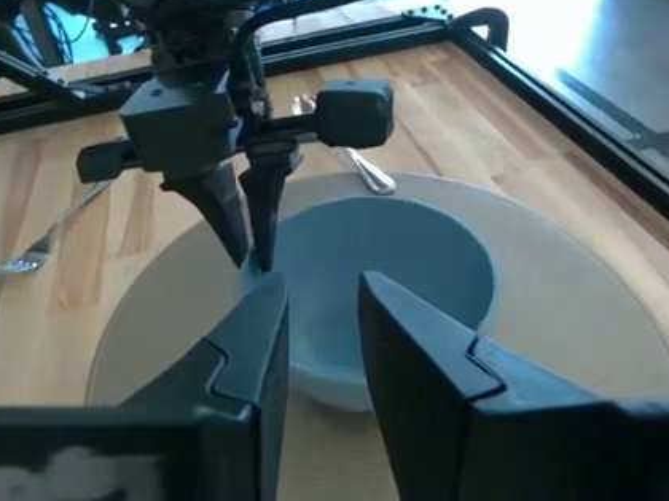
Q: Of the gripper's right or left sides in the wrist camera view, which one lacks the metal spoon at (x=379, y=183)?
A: Left.
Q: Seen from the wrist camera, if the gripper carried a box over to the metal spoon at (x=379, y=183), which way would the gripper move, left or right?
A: Right.
